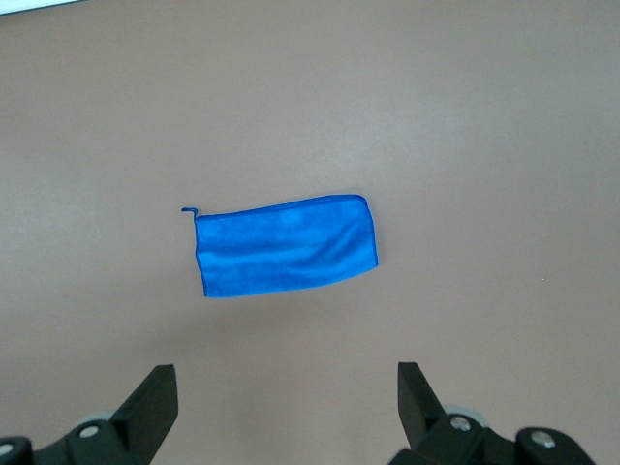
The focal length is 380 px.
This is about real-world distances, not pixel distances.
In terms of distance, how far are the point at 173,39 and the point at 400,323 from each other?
602 millimetres

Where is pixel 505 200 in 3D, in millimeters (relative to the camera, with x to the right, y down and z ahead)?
(322, -57, 623)

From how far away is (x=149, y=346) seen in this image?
2.135 ft

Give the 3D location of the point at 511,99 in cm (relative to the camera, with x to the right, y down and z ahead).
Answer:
(32.5, -22.0, 60.6)

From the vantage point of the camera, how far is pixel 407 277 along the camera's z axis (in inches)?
25.11

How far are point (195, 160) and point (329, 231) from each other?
0.252 m

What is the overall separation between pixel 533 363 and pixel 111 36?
899 mm

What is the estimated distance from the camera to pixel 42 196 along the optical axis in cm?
62.6

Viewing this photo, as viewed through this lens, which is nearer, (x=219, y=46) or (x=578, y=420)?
(x=219, y=46)

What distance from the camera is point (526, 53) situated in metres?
0.599

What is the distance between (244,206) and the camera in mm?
628

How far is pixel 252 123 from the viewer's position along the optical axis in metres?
0.614

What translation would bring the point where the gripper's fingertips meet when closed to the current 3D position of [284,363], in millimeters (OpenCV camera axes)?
(-38, 167, 489)

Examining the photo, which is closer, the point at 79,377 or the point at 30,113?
the point at 30,113

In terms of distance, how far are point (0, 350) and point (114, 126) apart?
0.442m

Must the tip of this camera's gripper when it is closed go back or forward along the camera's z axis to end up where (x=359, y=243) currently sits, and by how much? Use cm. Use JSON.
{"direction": "forward", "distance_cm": 46.3}

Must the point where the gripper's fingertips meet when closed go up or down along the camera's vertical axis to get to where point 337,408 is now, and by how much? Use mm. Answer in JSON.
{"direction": "down", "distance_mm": 249}

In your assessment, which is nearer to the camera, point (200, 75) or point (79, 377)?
point (200, 75)

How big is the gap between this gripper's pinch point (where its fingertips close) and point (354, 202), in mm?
477

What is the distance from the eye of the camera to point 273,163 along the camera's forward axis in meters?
0.620

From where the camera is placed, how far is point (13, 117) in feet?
2.015

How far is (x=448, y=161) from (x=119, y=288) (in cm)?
59.6

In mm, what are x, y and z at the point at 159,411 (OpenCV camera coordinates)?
(-55, 63, 133)

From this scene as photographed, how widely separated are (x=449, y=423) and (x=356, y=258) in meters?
0.527

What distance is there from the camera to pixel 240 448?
0.667 metres
